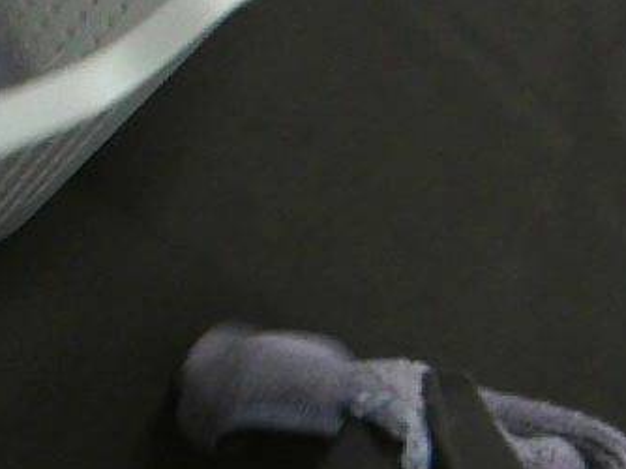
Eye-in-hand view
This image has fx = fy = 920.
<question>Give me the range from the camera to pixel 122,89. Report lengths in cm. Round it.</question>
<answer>20 cm</answer>
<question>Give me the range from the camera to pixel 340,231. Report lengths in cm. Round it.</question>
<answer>46 cm</answer>
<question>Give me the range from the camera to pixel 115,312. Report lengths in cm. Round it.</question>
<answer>37 cm</answer>
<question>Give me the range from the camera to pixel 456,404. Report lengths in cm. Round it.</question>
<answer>10 cm</answer>
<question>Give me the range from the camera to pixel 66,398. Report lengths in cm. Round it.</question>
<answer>35 cm</answer>
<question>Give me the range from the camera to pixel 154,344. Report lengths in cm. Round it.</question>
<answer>37 cm</answer>
